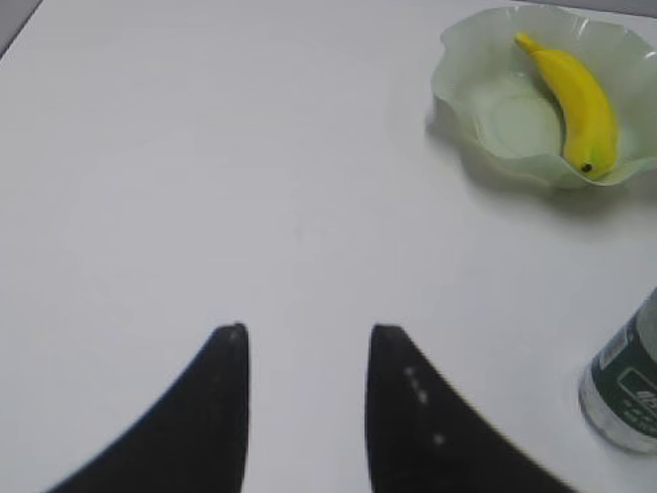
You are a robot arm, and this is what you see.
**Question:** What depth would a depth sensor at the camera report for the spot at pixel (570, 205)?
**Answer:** Close to 19.7 in.

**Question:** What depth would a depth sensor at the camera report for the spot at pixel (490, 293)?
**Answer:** Close to 17.3 in.

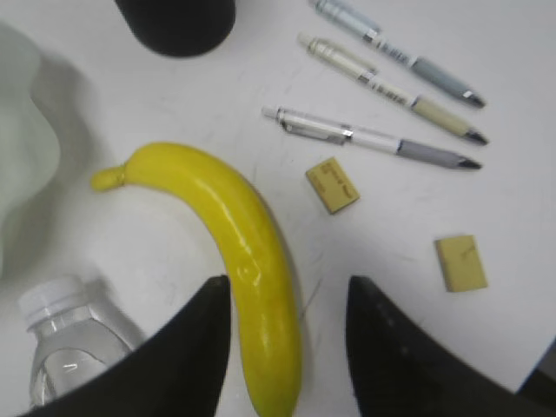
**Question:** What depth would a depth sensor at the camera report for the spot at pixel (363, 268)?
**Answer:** Close to 10.4 in.

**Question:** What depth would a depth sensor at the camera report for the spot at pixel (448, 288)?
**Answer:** Close to 10.3 in.

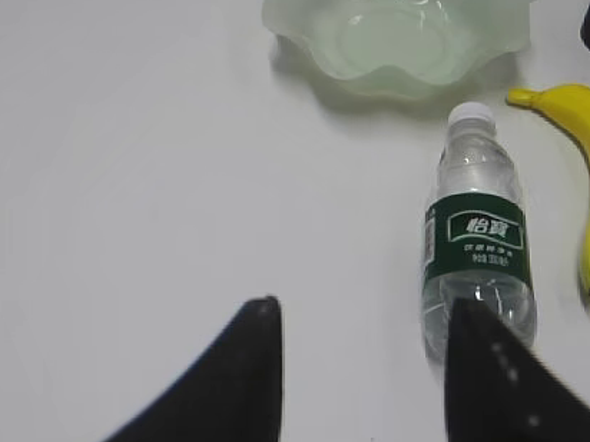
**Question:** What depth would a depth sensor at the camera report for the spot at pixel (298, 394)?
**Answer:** Close to 14.7 in.

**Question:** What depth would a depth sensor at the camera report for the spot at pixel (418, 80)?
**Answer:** Close to 18.3 in.

